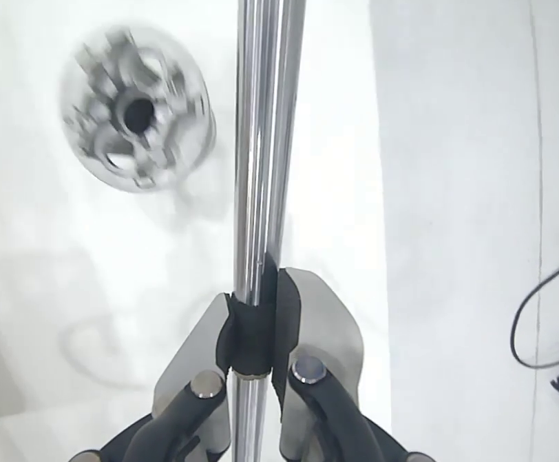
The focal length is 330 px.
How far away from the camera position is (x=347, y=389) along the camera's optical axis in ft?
0.260

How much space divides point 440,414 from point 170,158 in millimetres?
959

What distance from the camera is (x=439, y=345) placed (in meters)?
0.776

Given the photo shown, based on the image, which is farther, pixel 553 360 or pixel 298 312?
pixel 553 360

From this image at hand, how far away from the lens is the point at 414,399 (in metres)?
0.803

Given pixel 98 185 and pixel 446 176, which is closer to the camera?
pixel 98 185

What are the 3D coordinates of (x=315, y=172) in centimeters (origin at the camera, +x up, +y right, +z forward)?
(3.2, 2.0, 18.6)

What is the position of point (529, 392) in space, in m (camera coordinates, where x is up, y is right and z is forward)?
(-0.407, 0.640, 0.794)

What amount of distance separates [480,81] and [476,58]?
0.141 feet

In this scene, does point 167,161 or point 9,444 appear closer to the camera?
point 167,161

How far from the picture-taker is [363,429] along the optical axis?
0.066 metres

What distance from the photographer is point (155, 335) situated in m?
0.210

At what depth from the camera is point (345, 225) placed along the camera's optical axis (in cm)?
19.2

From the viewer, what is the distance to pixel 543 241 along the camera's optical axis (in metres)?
0.733

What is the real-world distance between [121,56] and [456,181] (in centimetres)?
73.7

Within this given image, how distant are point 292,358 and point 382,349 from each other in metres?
0.151

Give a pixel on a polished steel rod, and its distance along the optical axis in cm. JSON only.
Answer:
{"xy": [267, 89], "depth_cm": 8.6}

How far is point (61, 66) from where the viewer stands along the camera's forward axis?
17.4 centimetres
